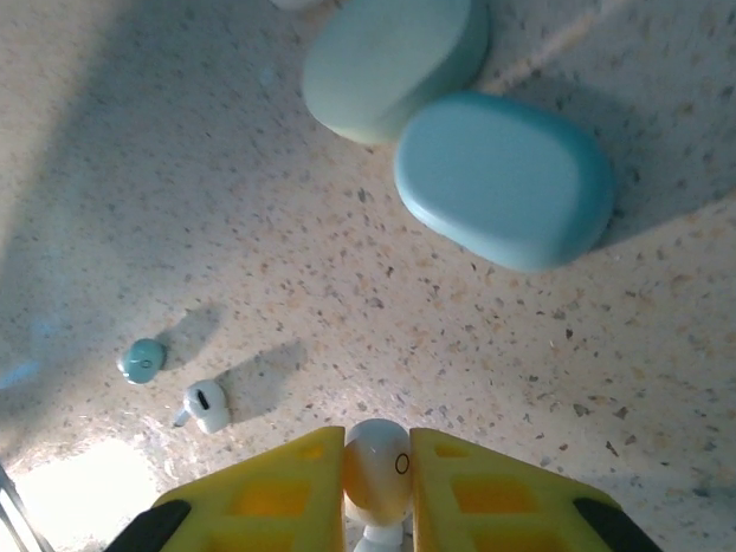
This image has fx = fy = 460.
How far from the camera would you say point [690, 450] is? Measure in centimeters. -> about 11.3 cm
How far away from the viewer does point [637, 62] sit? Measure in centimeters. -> about 12.3 cm
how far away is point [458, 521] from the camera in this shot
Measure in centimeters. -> about 5.8 cm
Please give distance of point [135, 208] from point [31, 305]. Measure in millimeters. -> about 117 mm
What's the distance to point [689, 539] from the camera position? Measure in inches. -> about 4.4 in
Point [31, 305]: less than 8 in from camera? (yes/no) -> no
